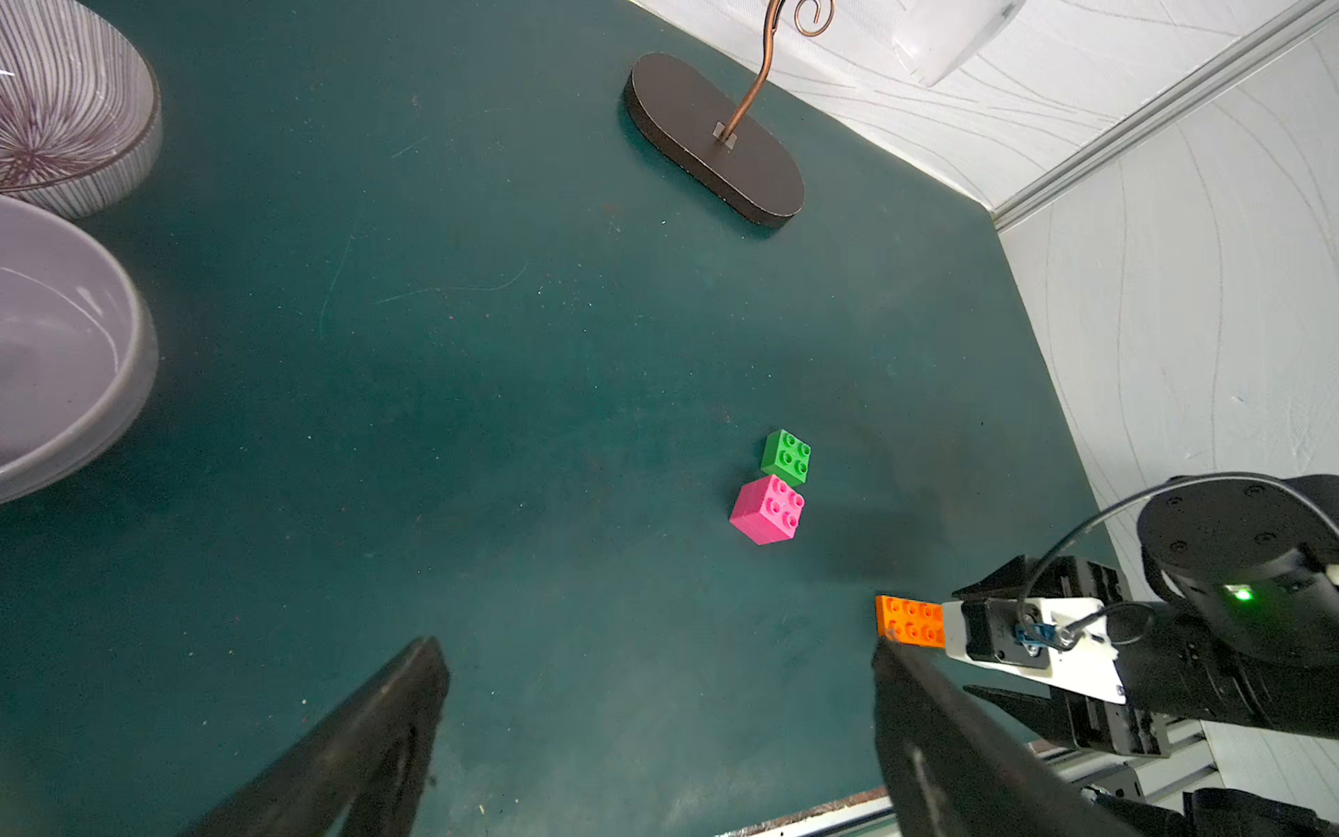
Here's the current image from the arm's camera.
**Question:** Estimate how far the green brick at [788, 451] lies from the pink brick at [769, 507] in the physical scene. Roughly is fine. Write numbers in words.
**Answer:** Sixty-three millimetres.

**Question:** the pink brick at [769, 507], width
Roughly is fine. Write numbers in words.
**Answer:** Forty-four millimetres.

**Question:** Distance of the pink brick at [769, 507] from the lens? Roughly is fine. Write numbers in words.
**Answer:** Three hundred twenty-one millimetres.

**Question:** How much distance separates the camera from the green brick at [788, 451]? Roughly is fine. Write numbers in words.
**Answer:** Three hundred seventy millimetres.

